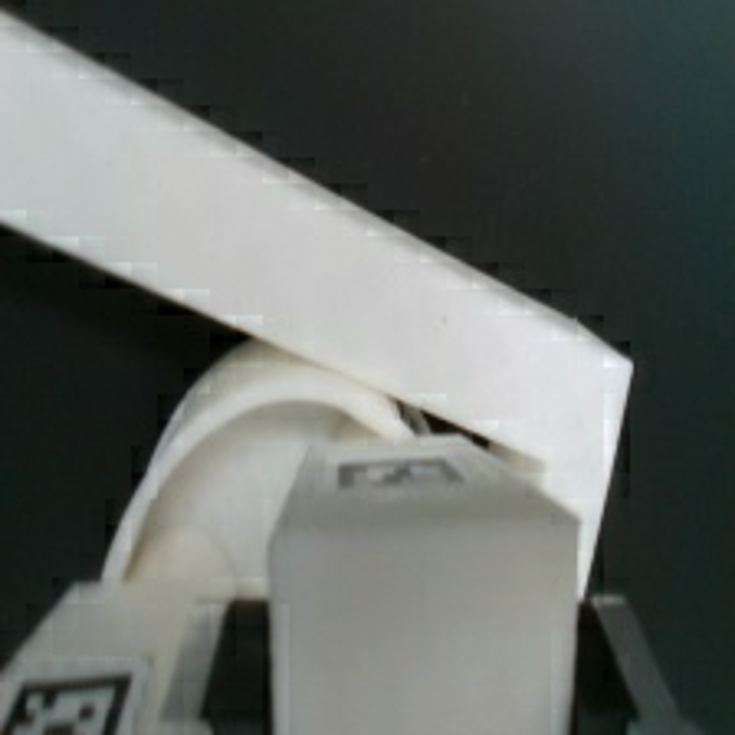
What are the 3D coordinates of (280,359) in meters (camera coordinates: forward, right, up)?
(0.122, -0.022, 0.000)

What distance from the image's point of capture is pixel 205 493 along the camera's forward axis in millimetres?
113

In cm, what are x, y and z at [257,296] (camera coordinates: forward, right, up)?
(11.6, -2.6, 0.8)

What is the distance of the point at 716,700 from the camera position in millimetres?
206

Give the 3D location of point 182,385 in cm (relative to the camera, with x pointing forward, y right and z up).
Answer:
(14.3, -5.3, -0.4)

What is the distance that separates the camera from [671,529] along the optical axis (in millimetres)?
189

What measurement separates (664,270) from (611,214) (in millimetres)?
24

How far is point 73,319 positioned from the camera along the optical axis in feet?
0.445

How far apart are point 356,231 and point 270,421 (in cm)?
3.2

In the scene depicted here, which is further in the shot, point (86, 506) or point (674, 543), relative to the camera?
point (674, 543)

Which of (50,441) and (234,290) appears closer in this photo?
(234,290)

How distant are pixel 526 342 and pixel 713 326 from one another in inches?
3.56

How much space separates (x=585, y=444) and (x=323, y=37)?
0.094 meters

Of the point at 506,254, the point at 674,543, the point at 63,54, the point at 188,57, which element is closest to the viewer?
the point at 63,54

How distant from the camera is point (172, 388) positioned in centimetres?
14.3

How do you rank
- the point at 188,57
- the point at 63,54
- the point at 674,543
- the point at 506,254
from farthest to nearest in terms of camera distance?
1. the point at 674,543
2. the point at 506,254
3. the point at 188,57
4. the point at 63,54

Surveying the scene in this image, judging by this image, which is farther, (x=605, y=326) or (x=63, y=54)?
(x=605, y=326)

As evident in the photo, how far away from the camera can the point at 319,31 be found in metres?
0.138

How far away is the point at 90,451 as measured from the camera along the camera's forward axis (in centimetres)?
14.1

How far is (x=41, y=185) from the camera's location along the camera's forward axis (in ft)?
0.342

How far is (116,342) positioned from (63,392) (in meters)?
0.015

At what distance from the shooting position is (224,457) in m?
0.115

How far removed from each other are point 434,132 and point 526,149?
2.9cm
